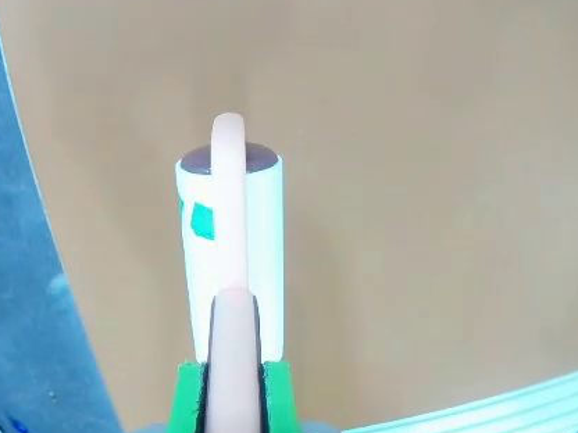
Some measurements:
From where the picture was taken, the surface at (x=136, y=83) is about 40.5 cm away.
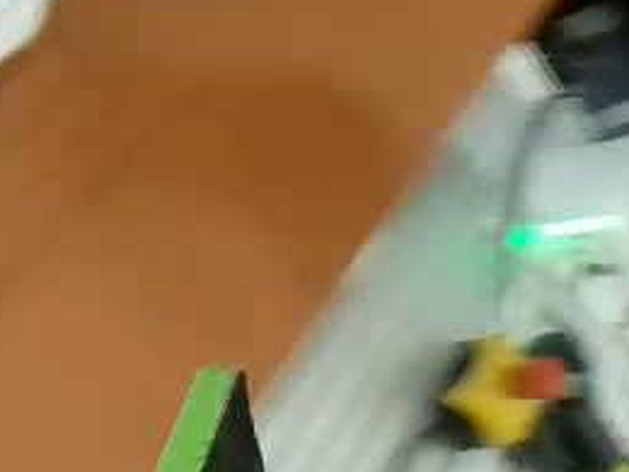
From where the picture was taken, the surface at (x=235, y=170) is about 57.9 cm away.
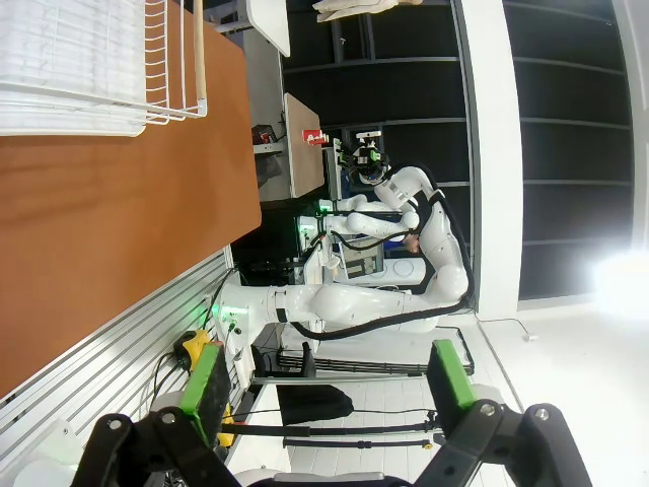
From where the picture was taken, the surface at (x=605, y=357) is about 308.8 cm away.
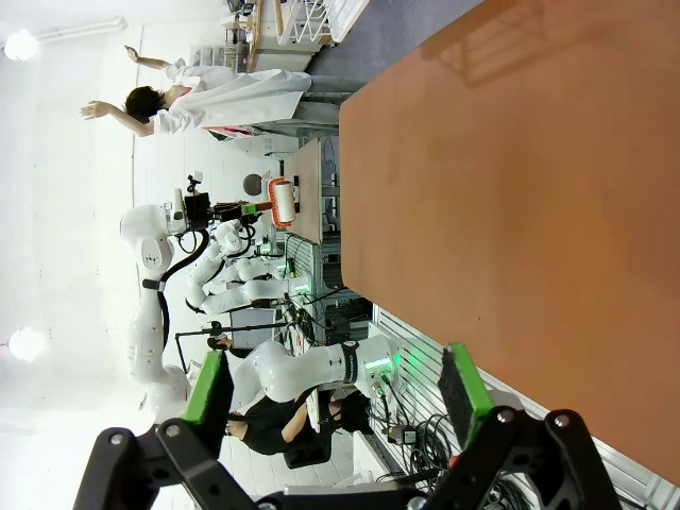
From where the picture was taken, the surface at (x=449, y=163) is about 66.5 cm away.
